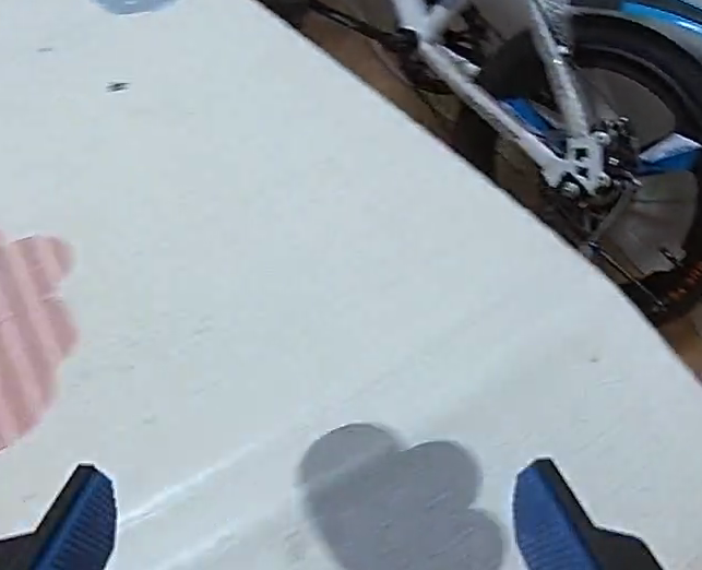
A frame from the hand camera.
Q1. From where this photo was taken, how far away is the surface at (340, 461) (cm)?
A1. 27.3cm

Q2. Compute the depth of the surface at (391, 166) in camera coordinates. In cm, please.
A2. 38.4cm

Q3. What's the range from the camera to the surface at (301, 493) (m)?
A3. 0.265m

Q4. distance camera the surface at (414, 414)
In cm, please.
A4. 28.7cm

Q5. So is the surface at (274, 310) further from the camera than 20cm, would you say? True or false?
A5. true

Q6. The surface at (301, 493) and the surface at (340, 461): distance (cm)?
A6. 2.1cm

